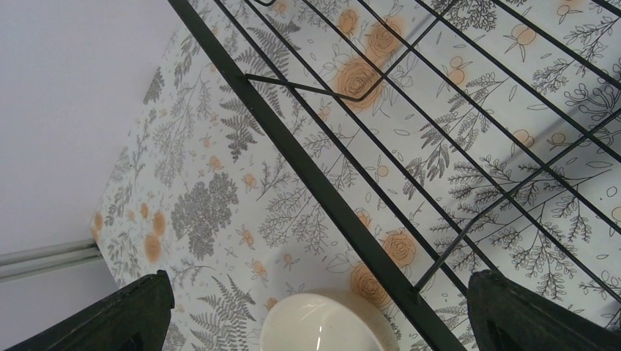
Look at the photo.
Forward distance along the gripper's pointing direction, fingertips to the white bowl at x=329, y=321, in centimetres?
Around 12.6 centimetres to go.
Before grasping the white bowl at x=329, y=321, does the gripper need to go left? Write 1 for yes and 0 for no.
0
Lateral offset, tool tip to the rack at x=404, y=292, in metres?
My estimate is 0.028 metres right.
